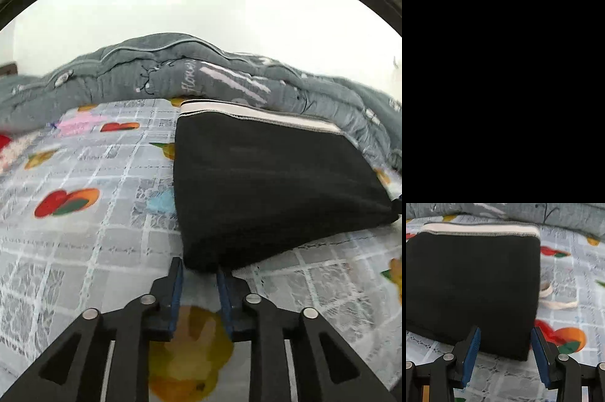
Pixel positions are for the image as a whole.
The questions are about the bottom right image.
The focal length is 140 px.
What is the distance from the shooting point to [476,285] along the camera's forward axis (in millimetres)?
157

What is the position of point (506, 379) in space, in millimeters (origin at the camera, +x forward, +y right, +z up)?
(127, 1, -77)

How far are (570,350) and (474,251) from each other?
190 millimetres

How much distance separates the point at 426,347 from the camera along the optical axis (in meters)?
0.144

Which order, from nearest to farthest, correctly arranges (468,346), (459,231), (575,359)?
(468,346) < (575,359) < (459,231)

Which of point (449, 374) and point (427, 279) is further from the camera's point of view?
point (427, 279)

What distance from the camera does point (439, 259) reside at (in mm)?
192

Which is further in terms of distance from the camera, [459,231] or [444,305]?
[459,231]

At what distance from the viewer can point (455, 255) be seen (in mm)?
201

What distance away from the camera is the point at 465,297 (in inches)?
5.77

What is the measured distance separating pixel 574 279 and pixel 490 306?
183mm

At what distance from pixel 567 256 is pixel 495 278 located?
0.742 feet

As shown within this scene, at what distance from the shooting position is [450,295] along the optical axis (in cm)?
14.8

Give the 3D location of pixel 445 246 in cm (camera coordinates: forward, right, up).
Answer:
(22.0, -10.5, 9.6)

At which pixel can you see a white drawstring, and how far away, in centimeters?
(556,302), 20.5 centimeters

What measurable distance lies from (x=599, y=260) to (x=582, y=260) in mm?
70

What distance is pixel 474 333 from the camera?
4.07 inches

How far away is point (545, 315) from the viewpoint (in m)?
0.191
